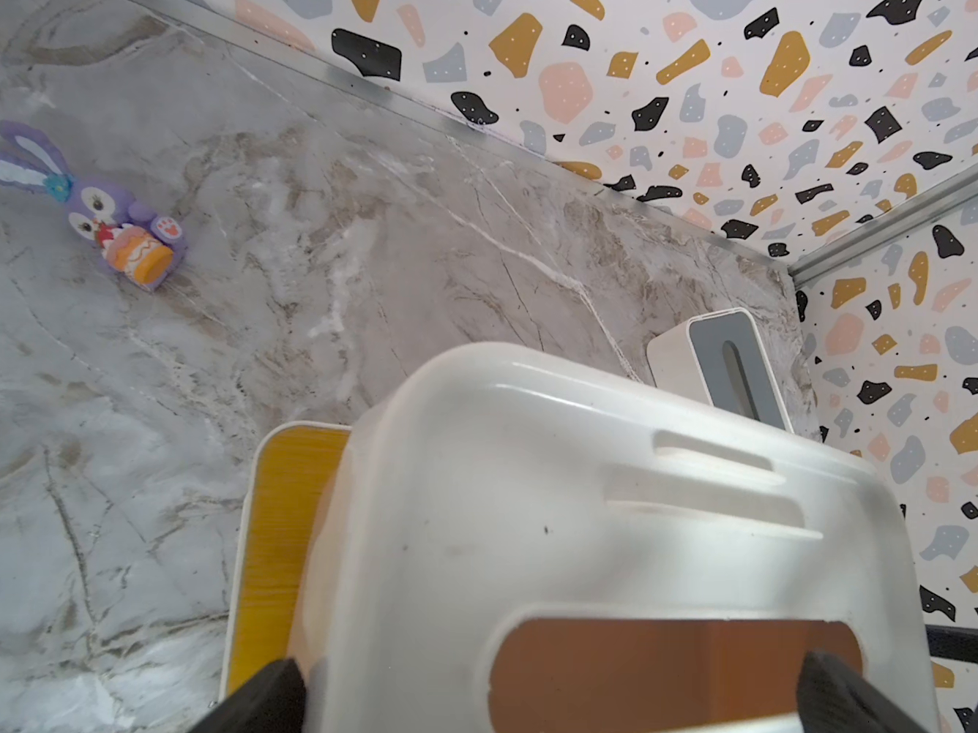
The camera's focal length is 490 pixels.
Give the vertical distance between the gripper's pointing direction and the purple bunny toy @ x=108, y=212 in the hand-mounted camera view. Report lengths in cm.
Answer:
up 5.4 centimeters
Left/right offset of the purple bunny toy @ x=108, y=212 with respect to the end effector in cm?
Answer:
left 25.4 centimeters
Teleop check — nudging the hand 6 centimeters forward, would it still be short of the white box @ x=549, y=494?
Answer:
no
